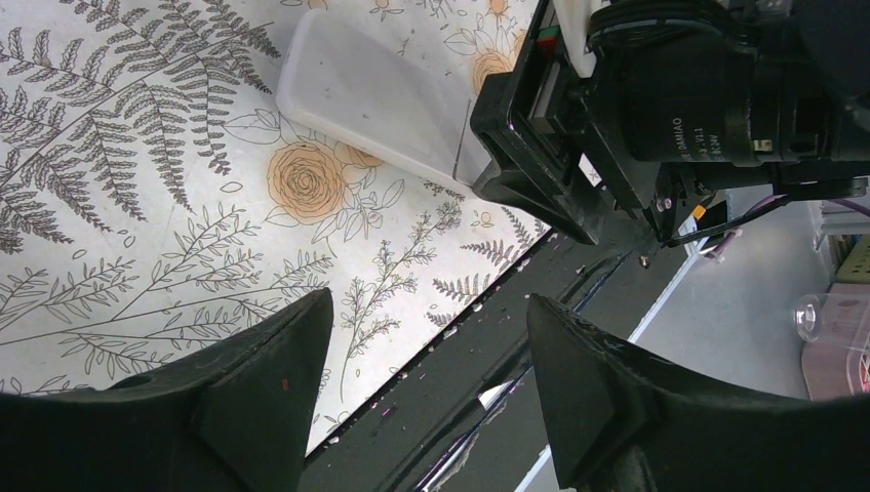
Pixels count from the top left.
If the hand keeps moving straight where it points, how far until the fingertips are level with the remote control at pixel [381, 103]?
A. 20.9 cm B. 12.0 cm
B
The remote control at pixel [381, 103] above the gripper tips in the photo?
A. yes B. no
A
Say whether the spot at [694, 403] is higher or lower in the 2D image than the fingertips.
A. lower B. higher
A
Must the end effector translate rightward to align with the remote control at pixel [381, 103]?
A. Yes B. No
B
